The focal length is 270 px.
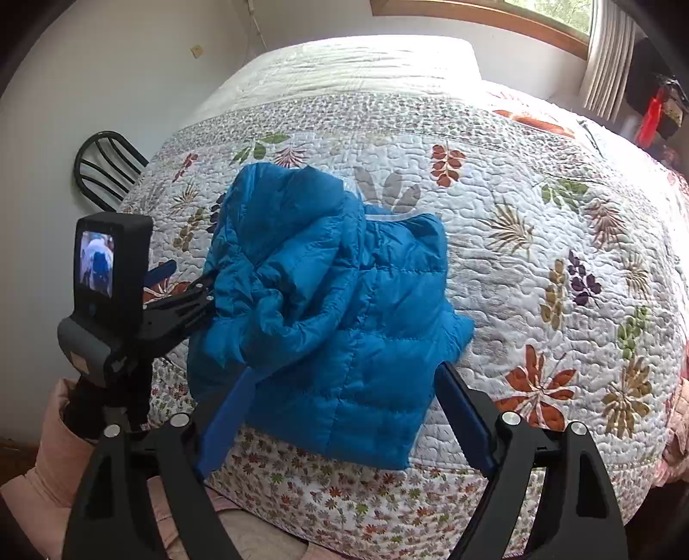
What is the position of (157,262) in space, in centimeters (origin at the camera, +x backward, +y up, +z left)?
(-41.9, 6.1, 36.3)

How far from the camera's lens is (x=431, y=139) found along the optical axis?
382 mm

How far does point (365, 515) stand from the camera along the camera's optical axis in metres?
0.21

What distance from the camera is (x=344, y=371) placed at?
0.22m

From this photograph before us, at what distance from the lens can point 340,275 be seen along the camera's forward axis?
0.767ft

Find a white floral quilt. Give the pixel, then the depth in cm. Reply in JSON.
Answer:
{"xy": [538, 241], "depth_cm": 28.7}

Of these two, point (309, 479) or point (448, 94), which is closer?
point (309, 479)

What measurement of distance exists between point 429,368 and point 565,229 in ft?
1.07

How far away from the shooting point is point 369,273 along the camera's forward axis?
249 mm

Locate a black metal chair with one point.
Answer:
[107,168]

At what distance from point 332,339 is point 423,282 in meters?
0.10

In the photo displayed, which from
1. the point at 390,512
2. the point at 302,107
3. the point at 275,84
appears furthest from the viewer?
the point at 275,84

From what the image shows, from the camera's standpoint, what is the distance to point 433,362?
21.8cm

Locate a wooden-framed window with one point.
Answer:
(495, 17)

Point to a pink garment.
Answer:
(47, 465)

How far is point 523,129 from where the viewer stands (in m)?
0.38

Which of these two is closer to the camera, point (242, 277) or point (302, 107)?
point (242, 277)

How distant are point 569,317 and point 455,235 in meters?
0.20

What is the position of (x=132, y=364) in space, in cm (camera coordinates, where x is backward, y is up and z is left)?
(-13.7, -5.0, 14.9)

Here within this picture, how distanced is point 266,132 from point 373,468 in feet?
2.06

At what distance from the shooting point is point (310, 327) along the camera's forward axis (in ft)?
0.67
